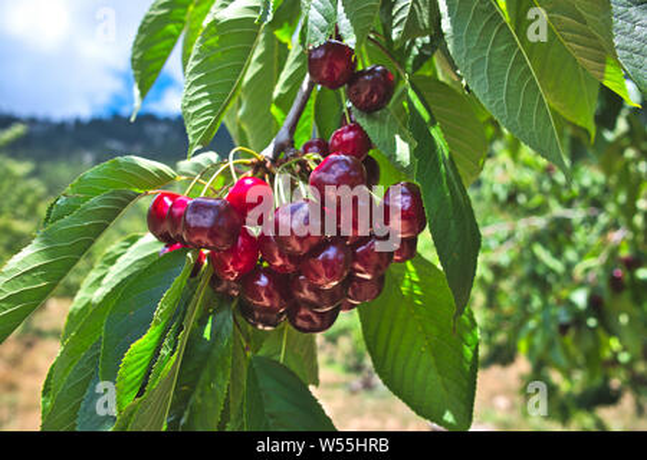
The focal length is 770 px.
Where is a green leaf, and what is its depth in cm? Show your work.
Location: (447, 212)
Endpoints: (414, 111), (462, 312)
Size in pixels = √((462 - 414)² + (312 - 111)²) = 207 px
True size ≈ 9.2 cm
Depth = focal length × true size / size in pixels = 770 × 9.2 / 207 = 34.2 cm
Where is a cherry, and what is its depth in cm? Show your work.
Location: (210, 224)
Endpoints: (183, 220), (239, 227)
Size in pixels = √((239 - 183)² + (227 - 220)²) = 56 px
True size ≈ 2.6 cm
Depth = focal length × true size / size in pixels = 770 × 2.6 / 56 = 35.8 cm
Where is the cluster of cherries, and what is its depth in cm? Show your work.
Location: (289, 236)
Endpoints: (235, 293), (390, 75)
Size in pixels = √((390 - 235)² + (293 - 75)²) = 267 px
True size ≈ 12.8 cm
Depth = focal length × true size / size in pixels = 770 × 12.8 / 267 = 36.9 cm
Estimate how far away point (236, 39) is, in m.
0.404
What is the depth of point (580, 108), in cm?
37.1
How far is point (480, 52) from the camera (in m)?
0.339
